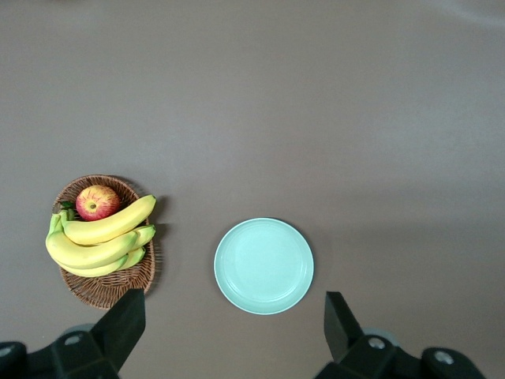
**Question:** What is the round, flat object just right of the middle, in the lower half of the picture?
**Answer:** It is a light turquoise plate.

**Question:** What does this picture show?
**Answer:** It shows a basket of fruit and an empty plate on a grey surface, with black robot gripper parts at the bottom.

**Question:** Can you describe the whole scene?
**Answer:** A round wicker basket holding bananas and a red apple sits on a plain grey surface. To its right is an empty light turquoise plate. Two black gripper arms reach in from the bottom edge of the photo.

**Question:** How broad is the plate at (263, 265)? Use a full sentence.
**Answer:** The width across the plate at (263, 265) works out to 20.1 centimeters.

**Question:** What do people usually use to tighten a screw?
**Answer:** A screwdriver

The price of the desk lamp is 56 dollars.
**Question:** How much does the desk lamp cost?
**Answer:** The desk lamp costs 56 dollars.

